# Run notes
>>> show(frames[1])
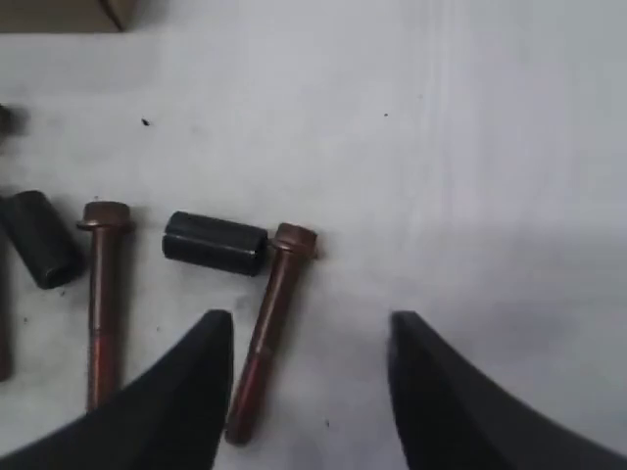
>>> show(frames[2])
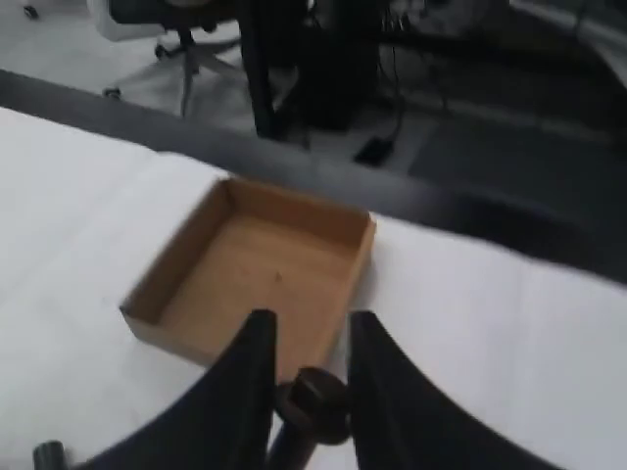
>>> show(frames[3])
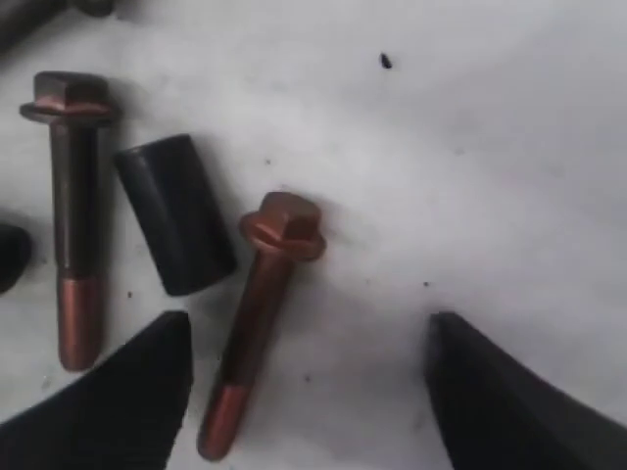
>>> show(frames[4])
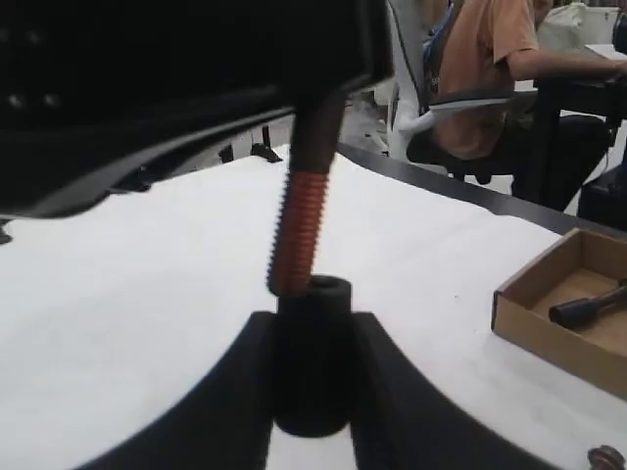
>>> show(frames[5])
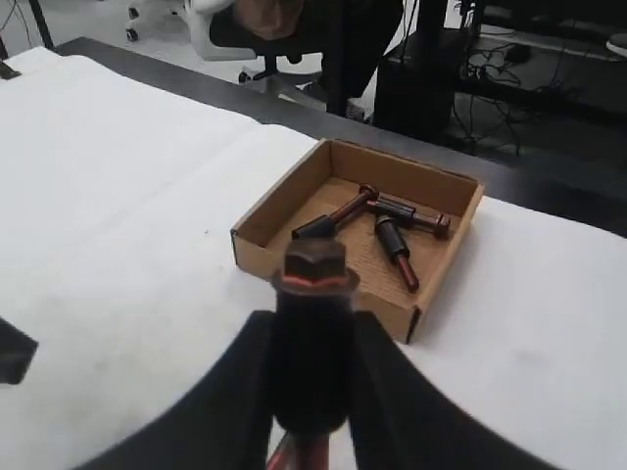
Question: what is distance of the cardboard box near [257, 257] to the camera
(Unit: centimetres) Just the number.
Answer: 35.8

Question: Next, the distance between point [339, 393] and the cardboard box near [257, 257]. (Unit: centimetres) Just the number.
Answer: 25.6

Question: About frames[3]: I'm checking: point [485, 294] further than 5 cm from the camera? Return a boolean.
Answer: true

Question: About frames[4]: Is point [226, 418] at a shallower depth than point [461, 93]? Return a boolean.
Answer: true

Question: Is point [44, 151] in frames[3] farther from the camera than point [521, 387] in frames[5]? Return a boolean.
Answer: false

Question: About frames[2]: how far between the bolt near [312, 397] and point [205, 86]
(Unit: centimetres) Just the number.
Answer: 191.9

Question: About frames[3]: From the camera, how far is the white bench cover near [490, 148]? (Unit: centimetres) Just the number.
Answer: 11.3

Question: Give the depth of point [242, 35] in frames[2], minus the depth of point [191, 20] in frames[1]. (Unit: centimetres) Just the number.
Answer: 116.2

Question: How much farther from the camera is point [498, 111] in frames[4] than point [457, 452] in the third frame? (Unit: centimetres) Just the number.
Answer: 147.9

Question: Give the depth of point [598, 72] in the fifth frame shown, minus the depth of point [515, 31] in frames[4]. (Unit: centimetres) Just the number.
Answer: 87.6

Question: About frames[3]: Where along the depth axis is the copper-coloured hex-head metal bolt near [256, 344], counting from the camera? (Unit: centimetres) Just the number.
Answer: 11.9

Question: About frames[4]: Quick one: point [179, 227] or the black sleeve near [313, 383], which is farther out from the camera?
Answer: point [179, 227]

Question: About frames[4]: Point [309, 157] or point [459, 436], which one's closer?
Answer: point [459, 436]

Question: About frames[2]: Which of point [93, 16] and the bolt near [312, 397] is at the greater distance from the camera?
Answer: point [93, 16]

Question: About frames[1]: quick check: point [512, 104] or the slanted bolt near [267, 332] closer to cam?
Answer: slanted bolt near [267, 332]

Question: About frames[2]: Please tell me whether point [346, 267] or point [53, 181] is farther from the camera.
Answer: point [53, 181]

